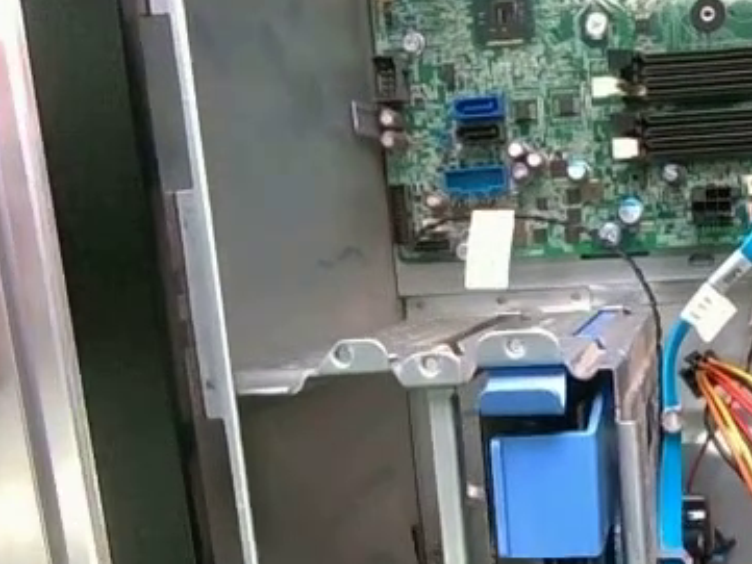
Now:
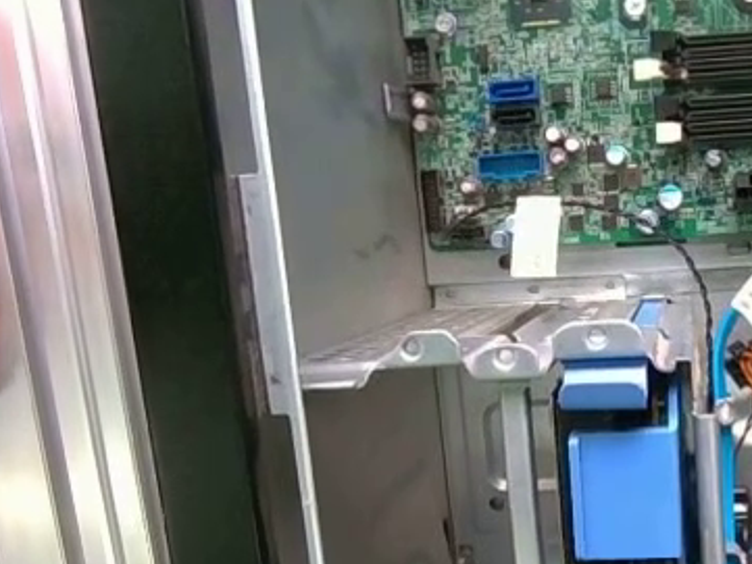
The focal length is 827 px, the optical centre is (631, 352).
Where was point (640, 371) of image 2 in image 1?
[559, 379]
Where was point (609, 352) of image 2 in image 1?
[527, 360]
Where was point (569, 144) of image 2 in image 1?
[531, 159]
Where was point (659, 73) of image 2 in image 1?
[616, 91]
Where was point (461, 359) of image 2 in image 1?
[390, 366]
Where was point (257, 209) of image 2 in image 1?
[193, 223]
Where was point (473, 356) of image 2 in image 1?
[402, 364]
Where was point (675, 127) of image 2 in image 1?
[632, 143]
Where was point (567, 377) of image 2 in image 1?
[489, 384]
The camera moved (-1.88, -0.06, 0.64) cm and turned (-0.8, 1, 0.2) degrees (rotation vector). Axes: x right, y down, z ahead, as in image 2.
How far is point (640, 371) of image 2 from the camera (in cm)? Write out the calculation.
Same point in image 1: (559, 379)
Lens distortion: small
Corrected for the turn = (559, 379) rotated by (0.8, -1, -0.2) degrees = (545, 368)
Disparity in x = 545 − 640 = -95 px
Pixels from centre = 545 − 631 = -86 px
Depth = (focal length × move right − pixels from centre × move ahead) ÷ disparity = (827 × (-1.88) − (-86) × 0.64) ÷ (-95) = (-1554.76 − (-55.04)) ÷ (-95) = -1499.72 ÷ (-95) = 15.8 cm
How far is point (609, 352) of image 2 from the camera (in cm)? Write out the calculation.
Same point in image 1: (527, 360)
Lens distortion: small
Corrected for the turn = (527, 360) rotated by (0.8, -1, -0.2) degrees = (512, 349)
Disparity in x = 512 − 609 = -97 px
Pixels from centre = 512 − 631 = -119 px
Depth = (focal length × move right − pixels from centre × move ahead) ÷ disparity = (827 × (-1.88) − (-119) × 0.64) ÷ (-97) = (-1554.76 − (-76.16)) ÷ (-97) = -1478.6 ÷ (-97) = 15.2 cm
